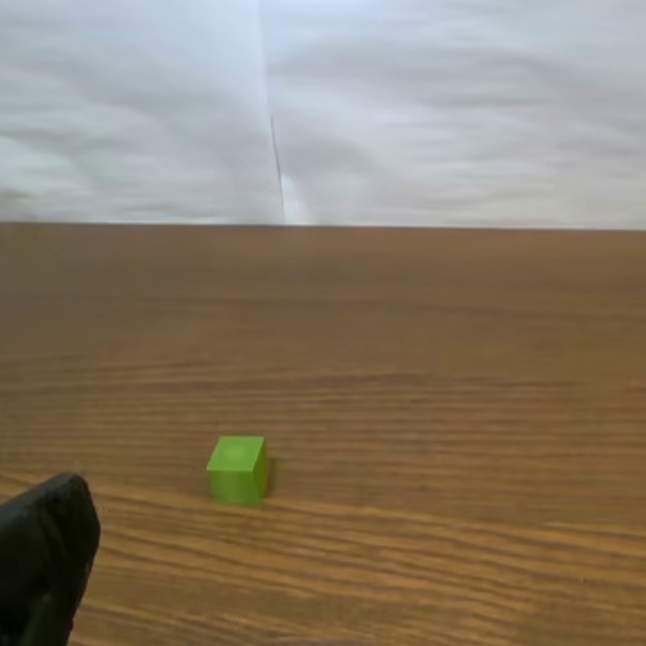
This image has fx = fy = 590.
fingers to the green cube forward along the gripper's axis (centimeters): 17
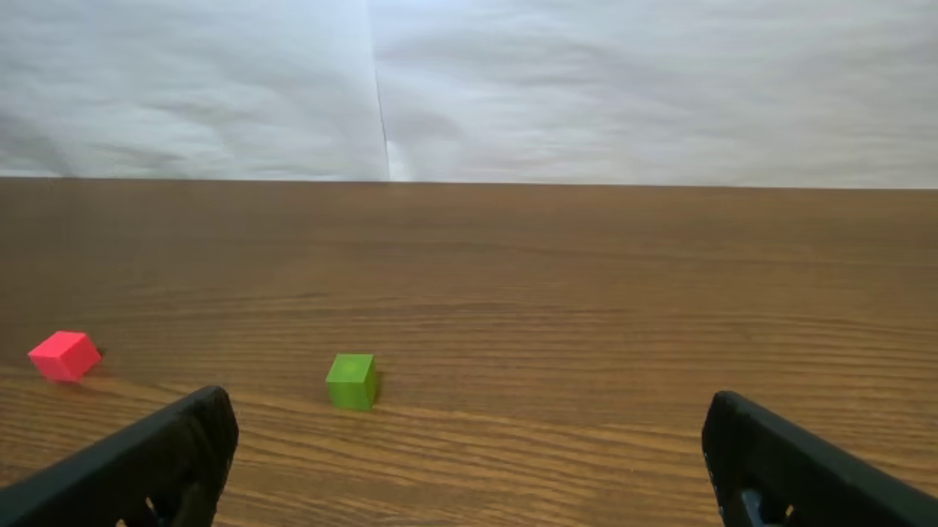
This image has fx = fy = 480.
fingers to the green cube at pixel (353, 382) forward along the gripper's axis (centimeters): 17
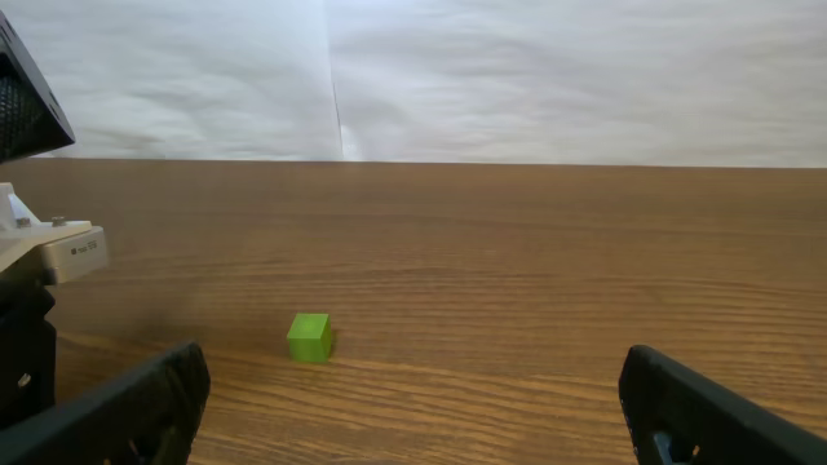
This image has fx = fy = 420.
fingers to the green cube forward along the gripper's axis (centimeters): 17
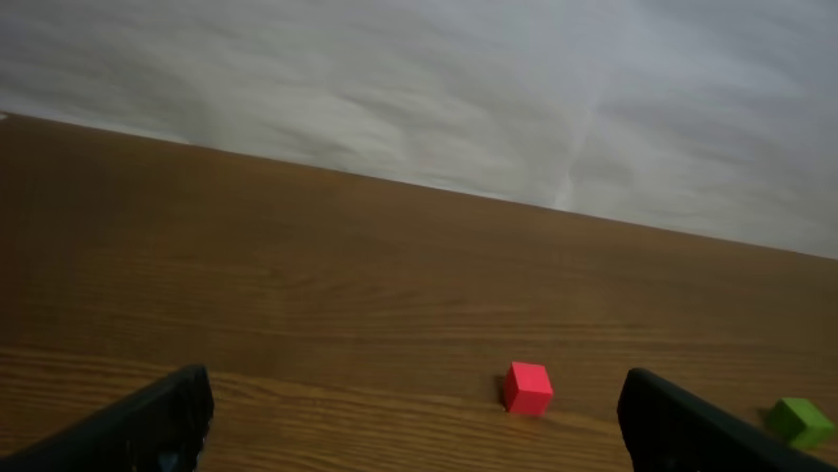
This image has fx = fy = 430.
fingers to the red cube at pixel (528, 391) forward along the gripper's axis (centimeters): 16
